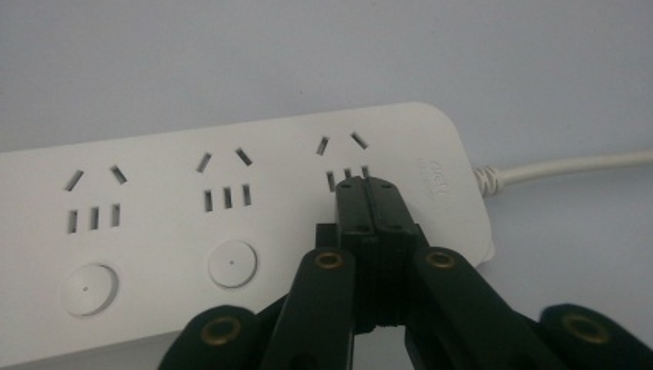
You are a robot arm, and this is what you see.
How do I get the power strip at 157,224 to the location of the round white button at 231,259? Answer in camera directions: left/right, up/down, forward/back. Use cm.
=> 2.5 cm right, 1.0 cm down, 0.3 cm back
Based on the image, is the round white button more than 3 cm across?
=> No
